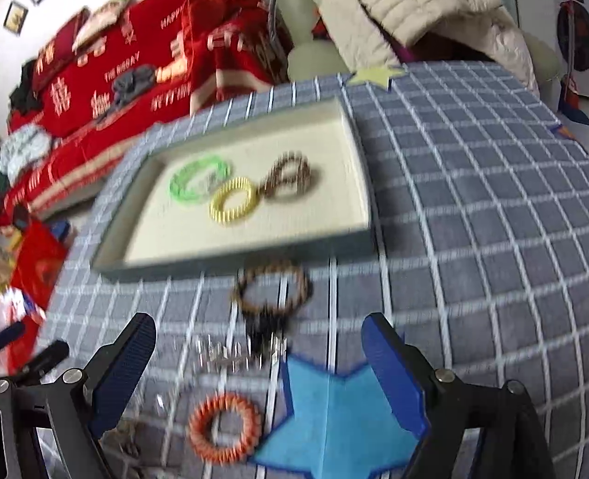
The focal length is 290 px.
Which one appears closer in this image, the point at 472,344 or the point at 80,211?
the point at 472,344

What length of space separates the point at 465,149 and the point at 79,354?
18.79 inches

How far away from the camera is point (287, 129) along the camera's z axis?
1.162 ft

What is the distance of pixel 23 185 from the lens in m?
1.310

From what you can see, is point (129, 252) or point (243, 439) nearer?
point (243, 439)

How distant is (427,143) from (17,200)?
2.446 meters

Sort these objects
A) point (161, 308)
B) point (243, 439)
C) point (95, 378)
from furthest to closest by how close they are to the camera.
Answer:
point (161, 308) > point (243, 439) > point (95, 378)

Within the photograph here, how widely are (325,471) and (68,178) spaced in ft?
5.681

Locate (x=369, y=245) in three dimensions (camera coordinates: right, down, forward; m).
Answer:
(0.056, 0.004, 0.209)

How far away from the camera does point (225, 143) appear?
0.371 meters

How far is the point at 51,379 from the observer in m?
0.211

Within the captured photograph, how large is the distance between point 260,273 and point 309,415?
119mm

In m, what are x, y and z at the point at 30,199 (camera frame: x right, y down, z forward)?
(-1.800, -0.289, 1.318)

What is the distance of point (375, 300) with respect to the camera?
19.7cm

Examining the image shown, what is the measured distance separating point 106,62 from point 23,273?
5.187 ft

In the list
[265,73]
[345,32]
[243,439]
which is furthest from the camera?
[265,73]

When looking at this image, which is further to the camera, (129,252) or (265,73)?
(265,73)

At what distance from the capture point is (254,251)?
0.214 m

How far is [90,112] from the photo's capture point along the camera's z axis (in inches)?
56.05

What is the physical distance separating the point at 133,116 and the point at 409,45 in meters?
1.108

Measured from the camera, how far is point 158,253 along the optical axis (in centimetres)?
28.4

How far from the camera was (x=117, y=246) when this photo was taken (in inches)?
11.83

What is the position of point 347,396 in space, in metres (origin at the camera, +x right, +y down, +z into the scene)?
(0.037, 0.100, 0.161)
